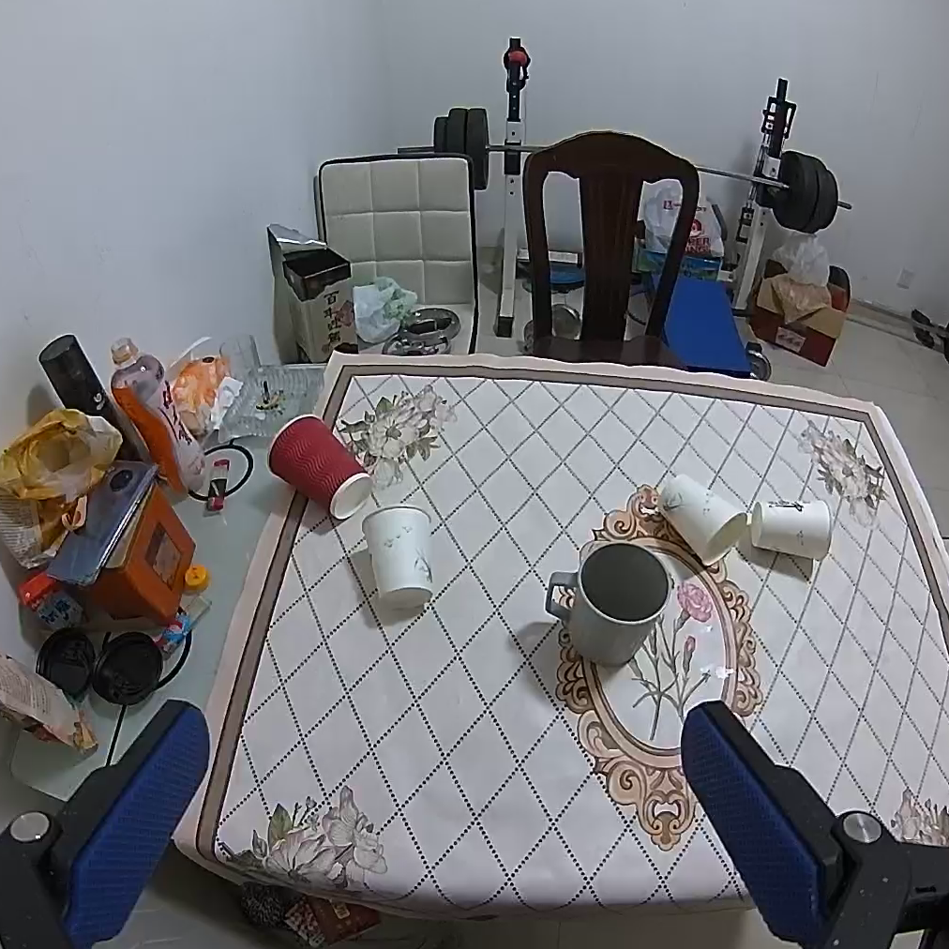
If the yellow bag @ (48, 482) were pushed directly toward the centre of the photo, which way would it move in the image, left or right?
right
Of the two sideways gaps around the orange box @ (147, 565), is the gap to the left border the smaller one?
yes
